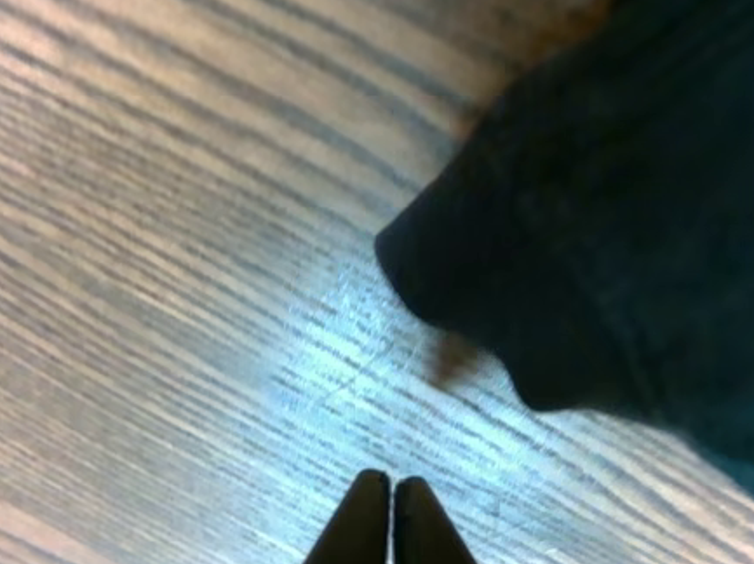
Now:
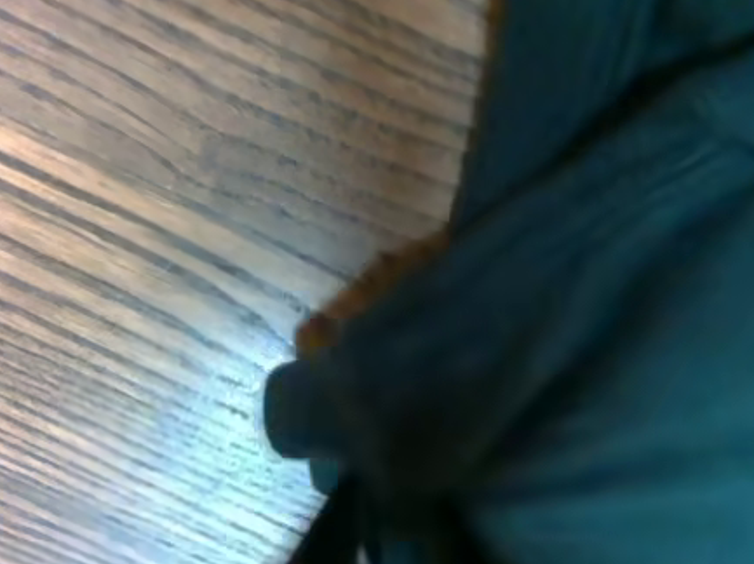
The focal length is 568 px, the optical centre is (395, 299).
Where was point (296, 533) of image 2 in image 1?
[470, 406]
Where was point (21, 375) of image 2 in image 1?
[197, 216]
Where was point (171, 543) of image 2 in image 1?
[334, 409]
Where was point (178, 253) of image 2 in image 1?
[377, 72]
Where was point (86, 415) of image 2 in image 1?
[259, 263]
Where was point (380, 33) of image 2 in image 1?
out of view
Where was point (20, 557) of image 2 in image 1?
[182, 413]
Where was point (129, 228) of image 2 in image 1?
[325, 43]
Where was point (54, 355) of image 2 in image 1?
[232, 195]
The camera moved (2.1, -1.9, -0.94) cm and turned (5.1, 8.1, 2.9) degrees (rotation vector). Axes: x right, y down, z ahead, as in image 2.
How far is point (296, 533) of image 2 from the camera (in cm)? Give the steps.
Same point in image 1: (470, 406)
Lens distortion: small
With the camera's turn undone = (470, 406) rotated by (-5.1, -8.1, -2.9) degrees = (397, 456)
Disparity in x = 397 - 296 = 101 px
Pixels from centre = 397 - 395 = 2 px
Depth = (focal length * move right - pixels from centre * move ahead) / disparity = (568 * 2.1 - 2 * (-0.94)) / 101 = (1192.8 - (-1.88)) / 101 = 1194.68 / 101 = 11.8 cm
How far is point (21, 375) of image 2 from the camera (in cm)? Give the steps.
Same point in image 1: (197, 216)
Lens distortion: small
With the camera's turn undone = (197, 216) rotated by (-5.1, -8.1, -2.9) degrees = (101, 276)
Disparity in y = 276 - 375 = -99 px
Pixels from centre = 276 - 299 = -23 px
Depth = (focal length * move down - pixels from centre * move ahead) / disparity = (568 * (-1.9) - (-23) * (-0.94)) / (-99) = (-1079.2 - 21.62) / (-99) = -1100.82 / (-99) = 11.1 cm
